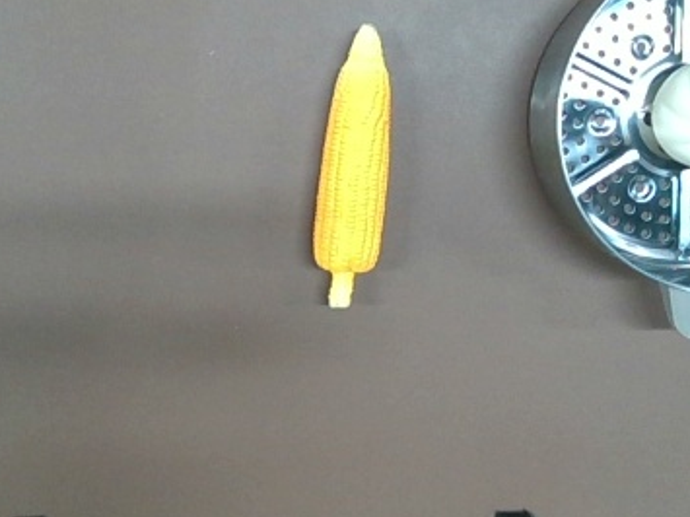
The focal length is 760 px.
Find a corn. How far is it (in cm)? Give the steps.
Pixel: (352, 185)
Edges: (339, 308), (370, 26)
Apparent size = √((370 - 339)² + (308 - 26)²) = 284 px
Real size ≈ 20.8 cm
Depth = focal length · real size / apparent size = 760 · 20.8 / 284 = 55.7 cm
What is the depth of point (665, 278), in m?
0.517
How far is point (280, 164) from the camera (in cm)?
58.0
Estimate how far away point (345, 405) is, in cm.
61.7
